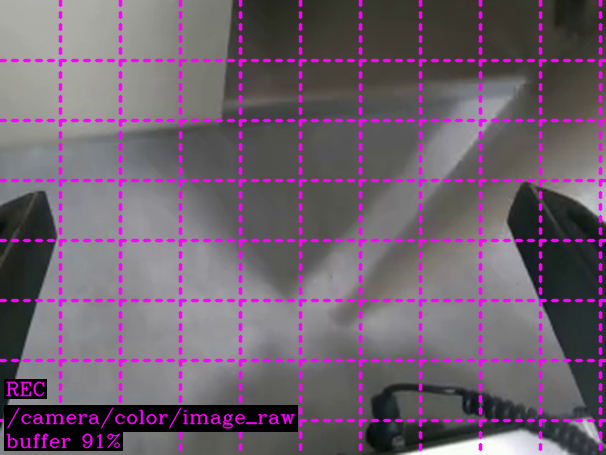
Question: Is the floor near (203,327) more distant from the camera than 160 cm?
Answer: no

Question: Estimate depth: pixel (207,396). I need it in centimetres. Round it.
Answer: ~71 cm

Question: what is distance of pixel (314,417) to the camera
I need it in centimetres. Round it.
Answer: ~73 cm

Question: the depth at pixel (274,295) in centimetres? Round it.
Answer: ~76 cm

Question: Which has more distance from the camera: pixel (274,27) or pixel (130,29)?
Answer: pixel (274,27)

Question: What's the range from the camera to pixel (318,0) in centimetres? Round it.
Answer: ~72 cm

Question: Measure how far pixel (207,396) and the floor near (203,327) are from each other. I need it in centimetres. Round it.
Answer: ~8 cm

